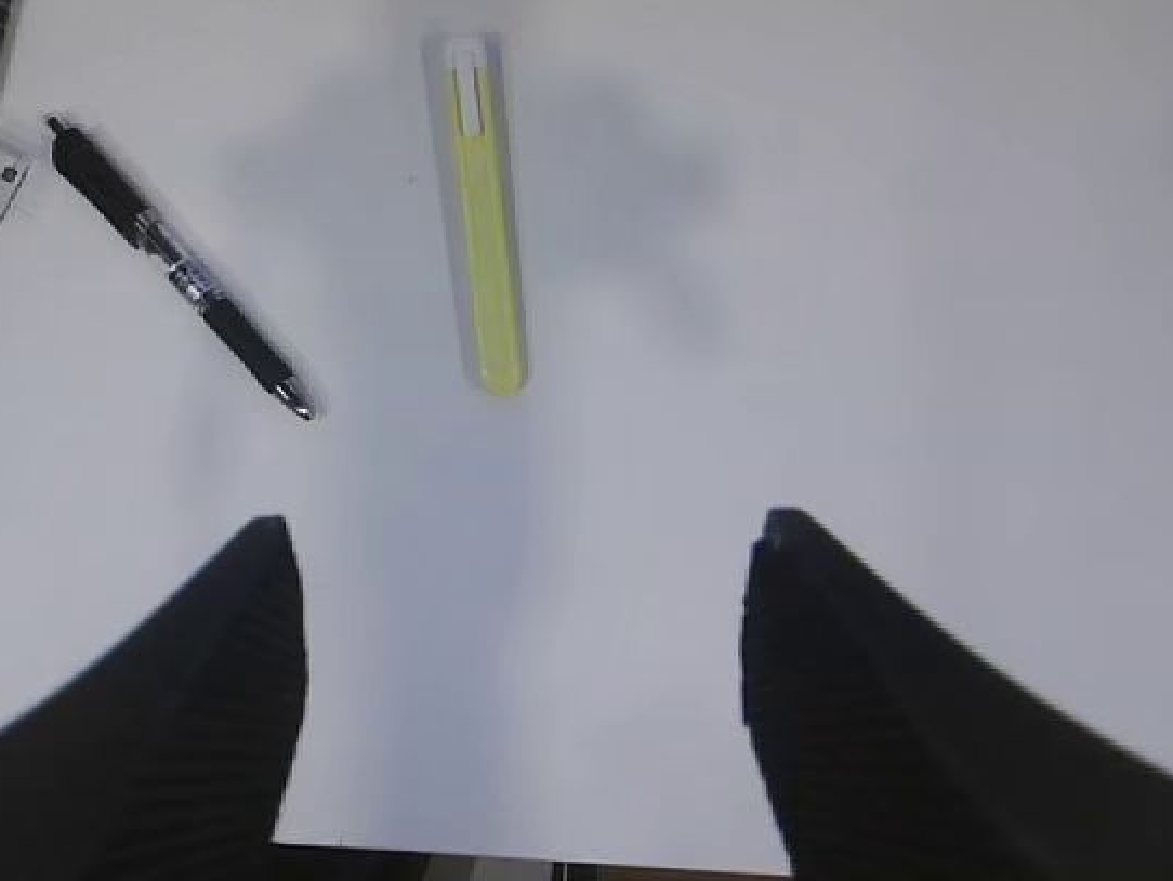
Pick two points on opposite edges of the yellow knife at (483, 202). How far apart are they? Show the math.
Physical size ~ 12.8 cm
Opposite edges: (466, 38), (505, 396)
Apparent size = sqrt((505 - 466)**2 + (396 - 38)**2) = 360 px
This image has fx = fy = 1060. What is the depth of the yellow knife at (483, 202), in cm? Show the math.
Depth = focal length * physical size / apparent size = 1060 * 12.8 / 360 = 37.7 cm
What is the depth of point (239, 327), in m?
0.380
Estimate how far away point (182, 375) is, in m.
0.390
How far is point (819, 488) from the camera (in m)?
0.367
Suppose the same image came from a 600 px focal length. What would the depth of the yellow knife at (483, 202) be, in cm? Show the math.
Depth = focal length * physical size / apparent size = 600 * 12.8 / 360 = 21.3 cm
